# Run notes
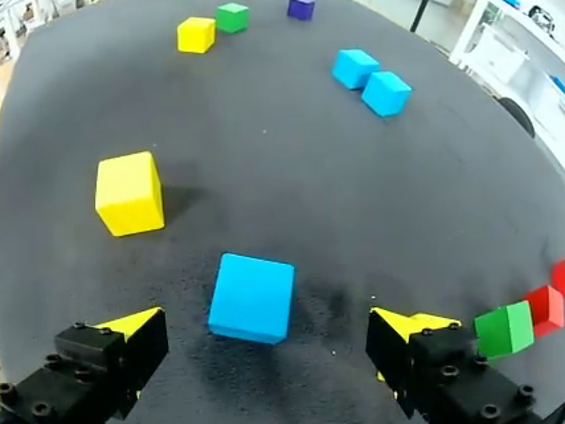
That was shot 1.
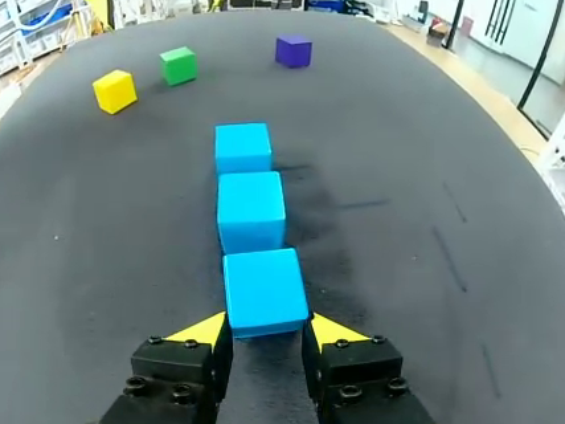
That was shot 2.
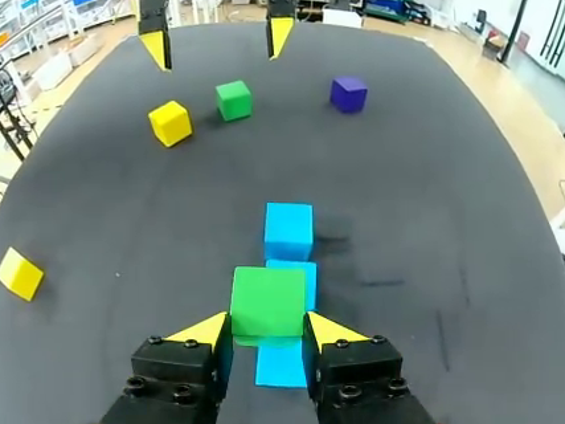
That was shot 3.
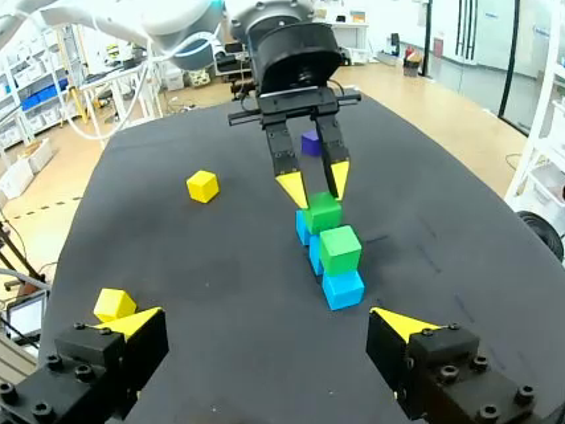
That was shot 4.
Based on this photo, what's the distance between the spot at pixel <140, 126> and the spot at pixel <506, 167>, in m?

2.450 m

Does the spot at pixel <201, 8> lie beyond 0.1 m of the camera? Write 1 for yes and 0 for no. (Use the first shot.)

1

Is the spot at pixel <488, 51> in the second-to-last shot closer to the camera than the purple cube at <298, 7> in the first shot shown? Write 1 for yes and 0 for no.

0

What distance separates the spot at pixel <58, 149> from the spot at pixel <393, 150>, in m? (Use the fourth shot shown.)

3.419 m

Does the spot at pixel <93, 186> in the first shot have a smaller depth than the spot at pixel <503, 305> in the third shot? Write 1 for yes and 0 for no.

1

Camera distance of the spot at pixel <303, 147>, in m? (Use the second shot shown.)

0.197 m

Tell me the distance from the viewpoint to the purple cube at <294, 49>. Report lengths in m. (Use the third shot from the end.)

0.268 m

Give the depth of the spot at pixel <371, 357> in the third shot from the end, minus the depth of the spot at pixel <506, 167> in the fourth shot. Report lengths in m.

-1.653 m

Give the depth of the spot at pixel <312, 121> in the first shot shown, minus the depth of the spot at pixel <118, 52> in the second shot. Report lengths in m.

-0.123 m

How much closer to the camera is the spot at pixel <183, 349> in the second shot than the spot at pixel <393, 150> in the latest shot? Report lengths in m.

0.395 m

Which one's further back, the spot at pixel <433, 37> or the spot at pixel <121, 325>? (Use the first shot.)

the spot at pixel <433, 37>

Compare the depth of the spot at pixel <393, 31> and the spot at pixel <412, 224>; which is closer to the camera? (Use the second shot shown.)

the spot at pixel <412, 224>

